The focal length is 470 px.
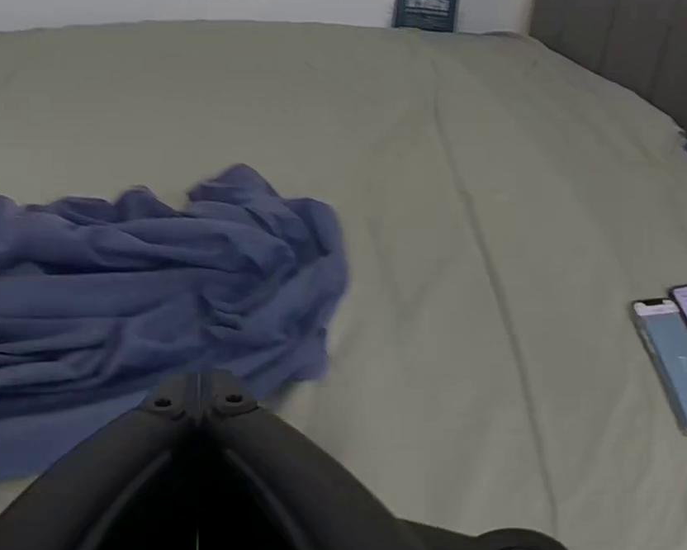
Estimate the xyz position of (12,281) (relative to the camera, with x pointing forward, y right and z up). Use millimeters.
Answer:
(285, -238, -14)

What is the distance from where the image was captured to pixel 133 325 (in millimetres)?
304

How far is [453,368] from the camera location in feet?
1.162

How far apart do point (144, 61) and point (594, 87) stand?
2.724 ft

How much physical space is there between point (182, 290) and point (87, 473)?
0.912 ft

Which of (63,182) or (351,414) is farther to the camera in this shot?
(63,182)

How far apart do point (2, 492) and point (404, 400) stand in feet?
0.872

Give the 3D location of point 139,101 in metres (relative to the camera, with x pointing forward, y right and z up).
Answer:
(0.562, -0.272, 0.235)

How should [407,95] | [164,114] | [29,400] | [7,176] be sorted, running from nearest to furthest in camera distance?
1. [29,400]
2. [7,176]
3. [164,114]
4. [407,95]

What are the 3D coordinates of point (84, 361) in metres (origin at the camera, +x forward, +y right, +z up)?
(0.280, -0.168, -0.065)

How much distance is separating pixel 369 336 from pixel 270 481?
288mm

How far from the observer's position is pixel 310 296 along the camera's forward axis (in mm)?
358

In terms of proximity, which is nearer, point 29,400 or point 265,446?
point 265,446

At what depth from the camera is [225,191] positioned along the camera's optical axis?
40.8 centimetres

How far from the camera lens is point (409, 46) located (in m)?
0.868

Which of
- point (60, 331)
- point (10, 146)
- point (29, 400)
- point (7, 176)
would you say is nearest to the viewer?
point (29, 400)

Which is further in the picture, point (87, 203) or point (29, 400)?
point (87, 203)

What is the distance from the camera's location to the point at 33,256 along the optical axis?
1.007ft

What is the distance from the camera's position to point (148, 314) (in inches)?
12.34

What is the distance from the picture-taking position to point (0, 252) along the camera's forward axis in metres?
0.292

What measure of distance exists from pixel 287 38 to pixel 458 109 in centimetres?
38.2

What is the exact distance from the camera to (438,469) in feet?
0.972

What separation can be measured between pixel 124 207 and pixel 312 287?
0.596 feet
